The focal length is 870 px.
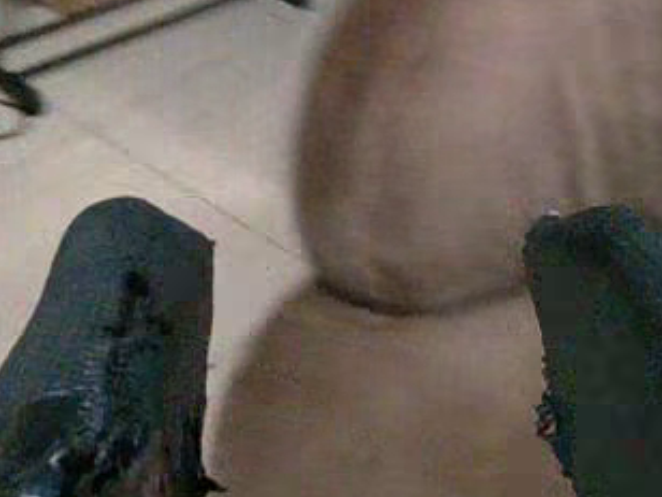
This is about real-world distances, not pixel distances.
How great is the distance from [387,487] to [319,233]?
0.185m

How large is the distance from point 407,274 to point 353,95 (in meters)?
0.135

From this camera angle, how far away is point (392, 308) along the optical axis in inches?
26.13

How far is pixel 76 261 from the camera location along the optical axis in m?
0.080

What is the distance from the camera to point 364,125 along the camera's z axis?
1.947 feet

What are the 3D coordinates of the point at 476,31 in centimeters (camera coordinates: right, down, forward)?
(9.8, -14.7, 58.6)

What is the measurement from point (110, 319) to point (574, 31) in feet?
1.930

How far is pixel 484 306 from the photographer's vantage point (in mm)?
670

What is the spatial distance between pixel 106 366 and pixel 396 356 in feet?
1.939

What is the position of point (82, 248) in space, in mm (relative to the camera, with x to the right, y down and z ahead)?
(-23, 0, 82)

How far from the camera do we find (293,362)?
2.195ft

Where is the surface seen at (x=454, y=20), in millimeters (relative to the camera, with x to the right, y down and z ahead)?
(84, -154, 583)

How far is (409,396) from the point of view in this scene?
618 millimetres

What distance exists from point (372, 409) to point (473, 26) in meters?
0.270

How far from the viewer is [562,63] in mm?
606

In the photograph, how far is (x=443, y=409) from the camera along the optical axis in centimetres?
60.6

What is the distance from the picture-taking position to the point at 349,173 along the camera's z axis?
608mm
